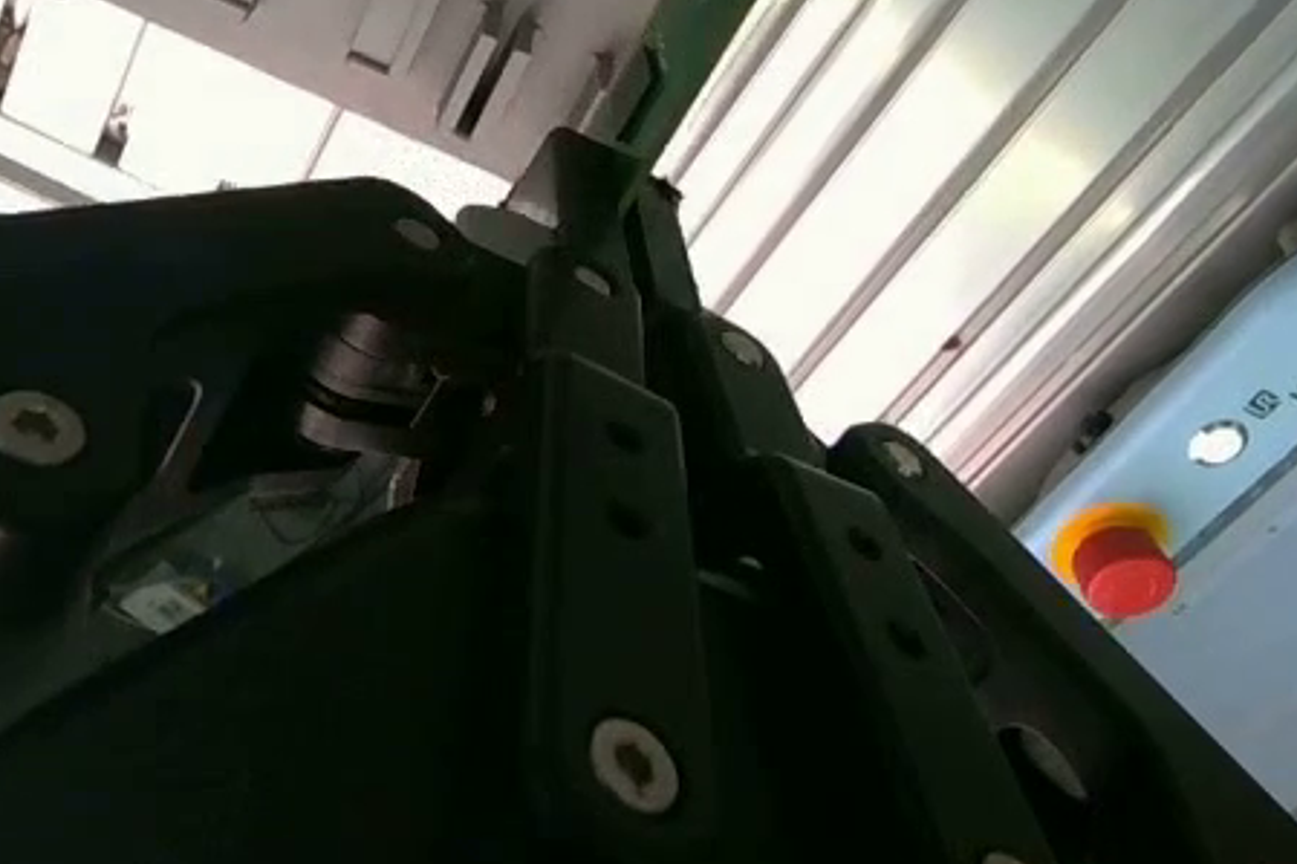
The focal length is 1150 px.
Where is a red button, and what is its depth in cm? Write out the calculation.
Pixel: (1119, 564)
Endpoints: (1103, 531), (1145, 613)
Span in pixels = sqrt((1145 - 1103)**2 + (613 - 531)**2) = 92 px
Physical span ~ 3.0 cm
Distance from the camera = focal length * physical span / span in pixels = 1150 * 3.0 / 92 = 37.5 cm
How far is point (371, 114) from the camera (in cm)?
34.5
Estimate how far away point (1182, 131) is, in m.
0.345
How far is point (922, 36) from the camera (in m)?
0.333
